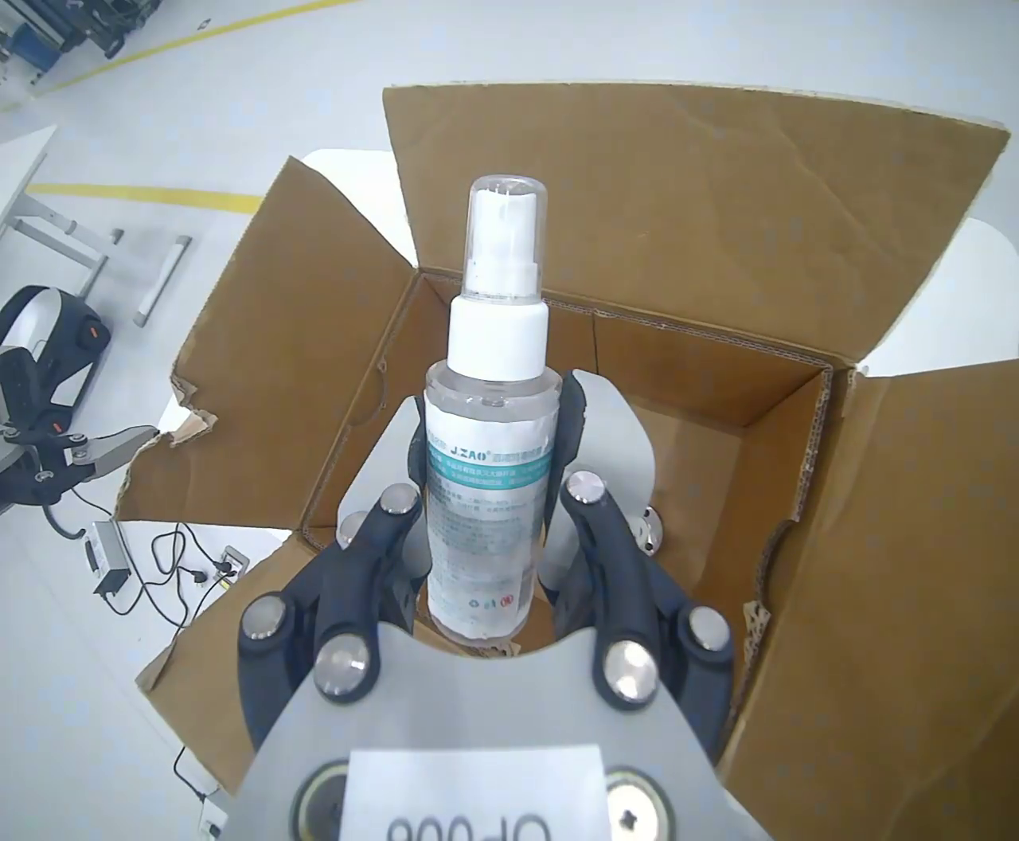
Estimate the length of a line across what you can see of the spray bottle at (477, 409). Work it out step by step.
Physical size ≈ 3.7 cm
Edge pixels: (425, 403), (556, 418)
Size in the image = √((556 - 425)² + (418 - 403)²) = 132 px
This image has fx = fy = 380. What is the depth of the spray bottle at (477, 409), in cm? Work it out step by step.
Distance from the camera = focal length × physical size / size in the image = 380 × 3.7 / 132 = 10.7 cm
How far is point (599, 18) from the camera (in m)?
1.406
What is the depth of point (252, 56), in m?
2.006
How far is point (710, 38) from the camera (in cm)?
124.7
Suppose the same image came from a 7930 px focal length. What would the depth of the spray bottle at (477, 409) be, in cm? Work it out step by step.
Distance from the camera = focal length × physical size / size in the image = 7930 × 3.7 / 132 = 222.3 cm
